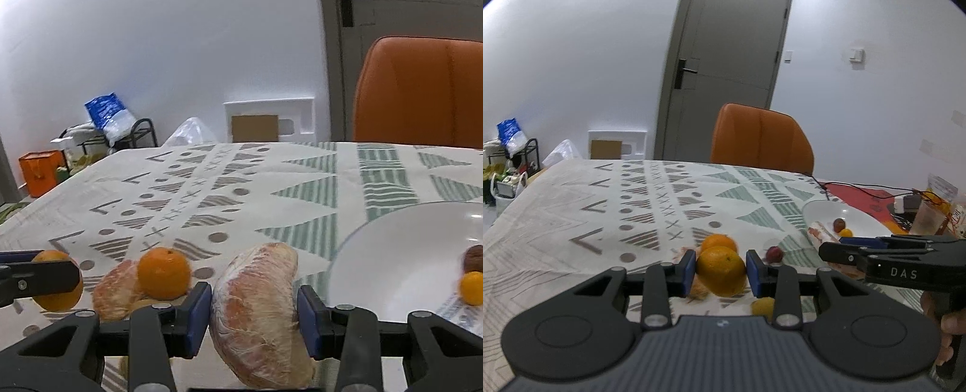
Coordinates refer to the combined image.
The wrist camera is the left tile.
* **measured depth of the small orange fruit at column 477, row 288:** 189 mm.
* **measured depth of the peeled pomelo segment at column 260, row 315:** 112 mm.
* **measured depth of the small brown fruit at column 477, row 258:** 210 mm.
* **measured depth of the spot at column 353, row 213:** 328 mm.
* **measured depth of the spot at column 11, row 12:** 1906 mm.
* **measured depth of the spot at column 93, row 19:** 1778 mm.
